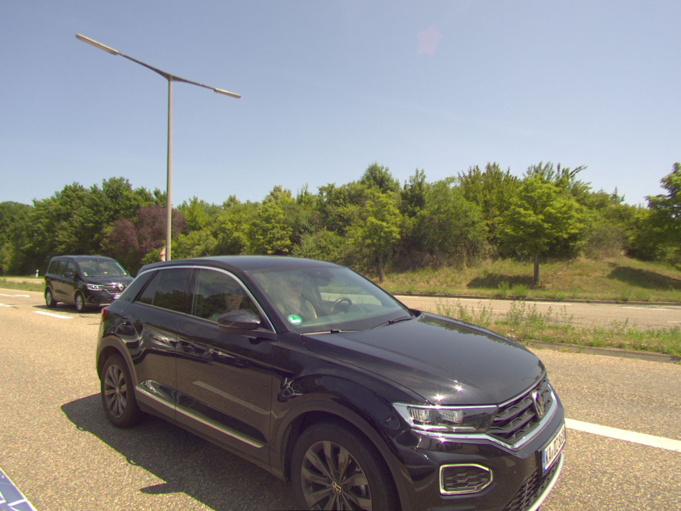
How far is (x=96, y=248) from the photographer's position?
58041 millimetres

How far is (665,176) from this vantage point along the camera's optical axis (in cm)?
2670

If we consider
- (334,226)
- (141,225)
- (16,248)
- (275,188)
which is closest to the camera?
(334,226)

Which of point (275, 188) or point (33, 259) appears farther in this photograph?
point (33, 259)

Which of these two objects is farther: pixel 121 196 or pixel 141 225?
pixel 121 196

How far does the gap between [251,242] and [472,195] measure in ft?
57.1

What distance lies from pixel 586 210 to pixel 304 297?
2972 centimetres

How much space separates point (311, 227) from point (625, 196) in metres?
29.1

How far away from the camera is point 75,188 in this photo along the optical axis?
198ft

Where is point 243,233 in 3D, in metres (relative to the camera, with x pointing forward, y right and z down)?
(33.51, -7.72, -1.66)

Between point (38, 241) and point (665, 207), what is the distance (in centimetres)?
7427

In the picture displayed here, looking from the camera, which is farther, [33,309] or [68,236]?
[68,236]

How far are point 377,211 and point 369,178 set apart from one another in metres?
11.9

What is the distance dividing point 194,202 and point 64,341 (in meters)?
42.3

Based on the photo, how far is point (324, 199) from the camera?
121ft

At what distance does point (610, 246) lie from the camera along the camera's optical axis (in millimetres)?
31415

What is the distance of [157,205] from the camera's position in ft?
161

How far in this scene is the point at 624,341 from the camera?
7.06 meters

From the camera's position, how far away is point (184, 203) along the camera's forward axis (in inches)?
2246

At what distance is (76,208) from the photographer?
5842cm

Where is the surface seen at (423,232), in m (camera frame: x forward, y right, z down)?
(29.49, 5.68, -1.52)

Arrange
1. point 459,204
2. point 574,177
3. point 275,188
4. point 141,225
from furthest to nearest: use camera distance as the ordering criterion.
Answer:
1. point 275,188
2. point 141,225
3. point 574,177
4. point 459,204

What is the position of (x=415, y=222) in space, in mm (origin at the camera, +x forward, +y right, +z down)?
(29231, 5071, -2230)
